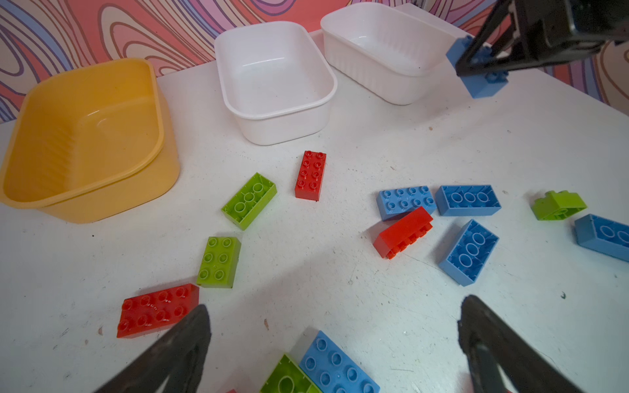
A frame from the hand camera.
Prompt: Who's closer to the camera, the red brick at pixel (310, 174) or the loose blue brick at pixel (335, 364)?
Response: loose blue brick

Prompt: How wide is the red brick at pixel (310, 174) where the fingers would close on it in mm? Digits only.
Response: 32

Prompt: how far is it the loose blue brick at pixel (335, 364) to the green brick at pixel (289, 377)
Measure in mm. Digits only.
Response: 40

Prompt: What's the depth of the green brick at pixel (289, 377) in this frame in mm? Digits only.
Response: 183

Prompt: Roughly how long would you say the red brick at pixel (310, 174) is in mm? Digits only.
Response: 66

